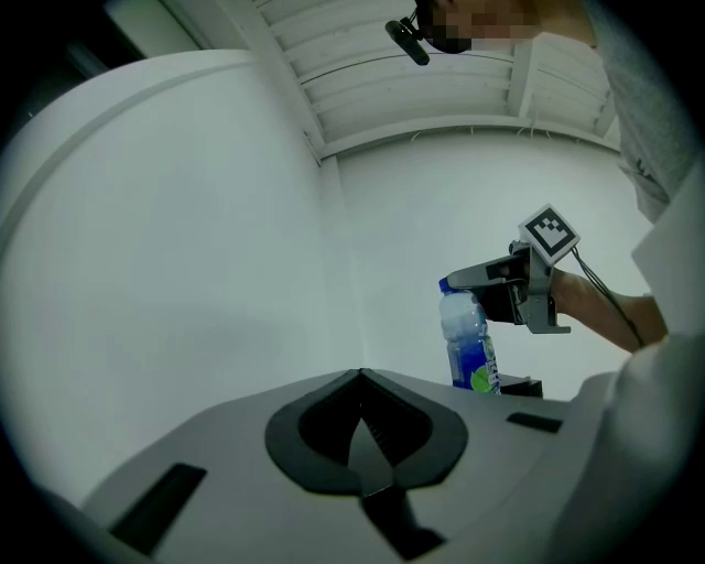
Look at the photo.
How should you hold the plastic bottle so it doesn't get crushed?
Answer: Grip it gently but firmly.
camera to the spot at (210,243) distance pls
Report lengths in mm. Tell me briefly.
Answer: 283 mm or so.
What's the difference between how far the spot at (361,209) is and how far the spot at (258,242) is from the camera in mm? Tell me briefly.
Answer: Something like 574 mm.
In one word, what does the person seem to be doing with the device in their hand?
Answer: Grasping
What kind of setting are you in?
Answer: It's an indoor space with plain white walls and a pale, beamed ceiling.
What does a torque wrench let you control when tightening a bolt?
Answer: How much turning force is applied
